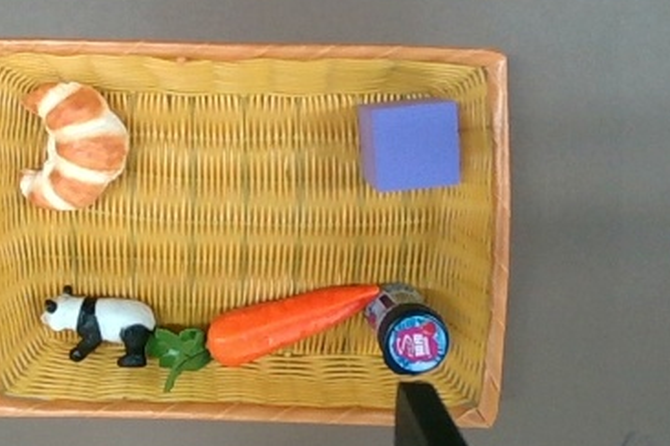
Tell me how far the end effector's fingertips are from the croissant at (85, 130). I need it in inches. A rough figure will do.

15

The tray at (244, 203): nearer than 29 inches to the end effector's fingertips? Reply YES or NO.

YES.

